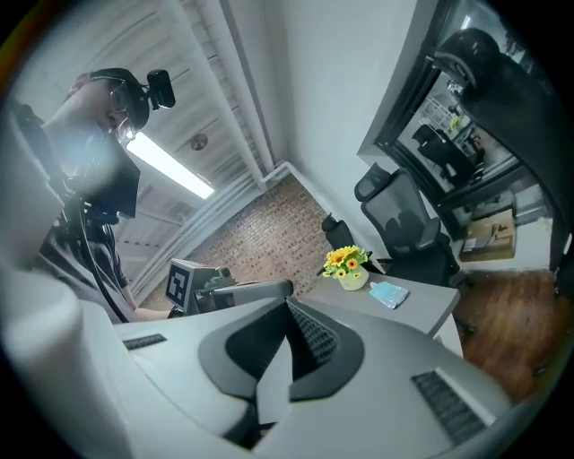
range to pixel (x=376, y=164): 74.4 centimeters.
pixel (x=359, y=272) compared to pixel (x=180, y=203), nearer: Pixel (x=359, y=272).
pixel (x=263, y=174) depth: 223.0 centimeters.
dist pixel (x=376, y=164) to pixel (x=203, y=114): 194.2 centimeters.
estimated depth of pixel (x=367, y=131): 81.0 centimeters.
